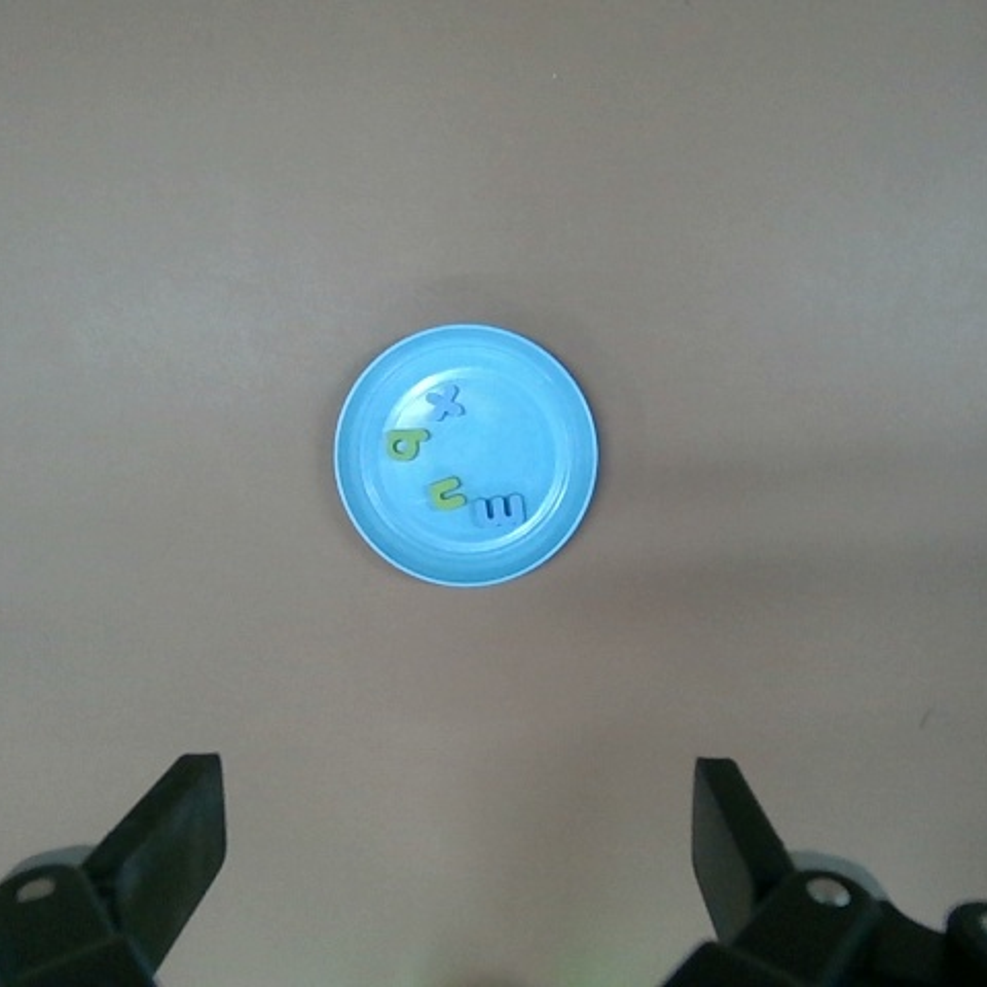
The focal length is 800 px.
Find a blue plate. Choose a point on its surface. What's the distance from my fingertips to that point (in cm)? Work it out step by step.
Where the fingertips would meet: at (458, 803), depth ~ 16.4 cm
Blue plate: at (467, 441), depth ~ 62.3 cm
Forward = object depth - fingertip depth = 62.3 - 16.4 = 45.9 cm
Right of the fingertips ~ -2.1 cm
Down from the fingertips ~ -11.0 cm
Distance = sqrt(forward**2 + right**2 + down**2) = sqrt(45.9**2 + (-2.1)**2 + (-11.0)**2) = 47.2 cm
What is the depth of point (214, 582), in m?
0.637
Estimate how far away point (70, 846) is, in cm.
66.6
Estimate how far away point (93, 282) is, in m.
0.600
